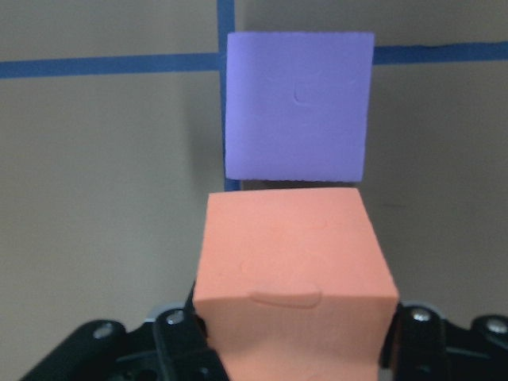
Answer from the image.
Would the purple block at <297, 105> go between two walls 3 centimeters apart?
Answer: no
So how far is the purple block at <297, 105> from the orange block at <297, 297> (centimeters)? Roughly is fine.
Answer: It's about 8 centimeters.
